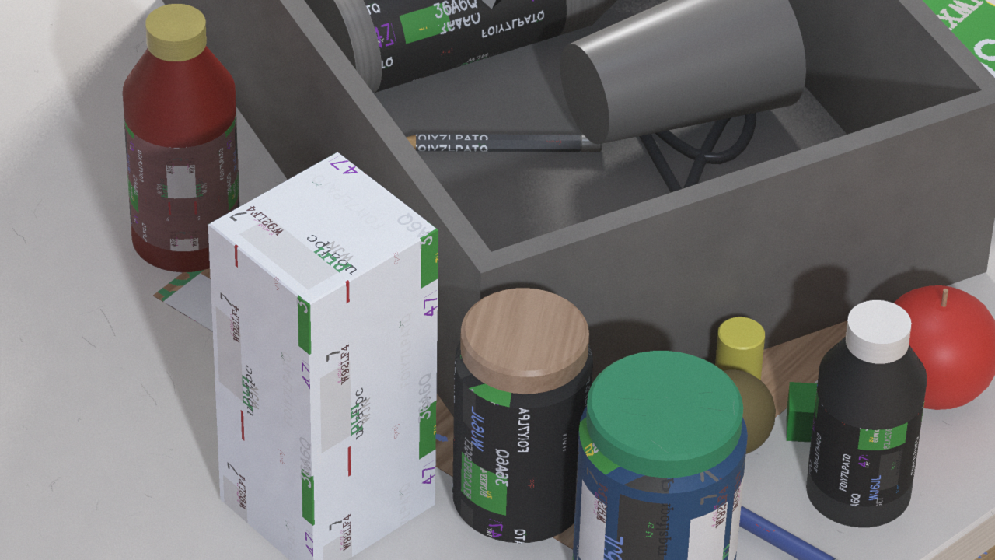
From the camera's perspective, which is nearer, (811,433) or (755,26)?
(811,433)

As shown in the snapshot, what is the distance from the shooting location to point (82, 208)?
197.1cm

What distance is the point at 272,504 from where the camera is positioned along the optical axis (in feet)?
5.82

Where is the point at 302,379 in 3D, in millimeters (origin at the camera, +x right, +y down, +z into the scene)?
(-89, 45, 1691)

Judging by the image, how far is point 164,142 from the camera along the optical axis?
1.88 meters

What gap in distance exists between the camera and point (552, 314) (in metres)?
1.75

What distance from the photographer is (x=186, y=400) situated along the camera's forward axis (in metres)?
1.87

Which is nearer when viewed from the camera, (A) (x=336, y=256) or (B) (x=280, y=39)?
(A) (x=336, y=256)

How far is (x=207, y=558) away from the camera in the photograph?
1789mm

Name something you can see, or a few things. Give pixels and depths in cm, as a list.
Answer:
- cup (684, 67): 195.9 cm
- bottle (179, 141): 187.5 cm

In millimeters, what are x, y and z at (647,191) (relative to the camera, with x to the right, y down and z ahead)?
(80, -47, 1985)

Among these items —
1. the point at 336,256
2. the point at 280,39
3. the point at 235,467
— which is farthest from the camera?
the point at 280,39

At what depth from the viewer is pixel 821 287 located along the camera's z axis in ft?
6.21

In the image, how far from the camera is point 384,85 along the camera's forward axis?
2.02 metres

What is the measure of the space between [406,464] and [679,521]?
0.15 metres

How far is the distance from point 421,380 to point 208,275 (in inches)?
8.76

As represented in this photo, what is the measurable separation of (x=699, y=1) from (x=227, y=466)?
1.262ft

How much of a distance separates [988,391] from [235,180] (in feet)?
1.32
